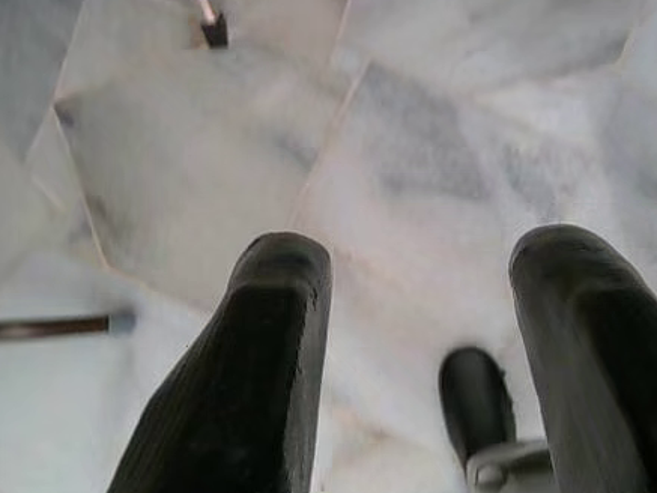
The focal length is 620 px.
Q: camera to the spot at column 269, row 370 distance pls
A. 1 centimeter
B. 4 centimeters
C. 7 centimeters
D. 2 centimeters
A: C
Q: camera to the spot at column 233, row 155 distance pls
A. 67 centimeters
B. 42 centimeters
C. 26 centimeters
A: A
Q: camera to the spot at column 72, row 426 distance pls
A. 16 centimeters
B. 8 centimeters
C. 68 centimeters
D. 33 centimeters
A: C
Q: camera to the spot at column 385, row 35 distance pls
A. 43 centimeters
B. 64 centimeters
C. 96 centimeters
A: B
Q: camera to the spot at column 370, row 269 distance pls
A. 64 centimeters
B. 18 centimeters
C. 28 centimeters
D. 42 centimeters
A: A
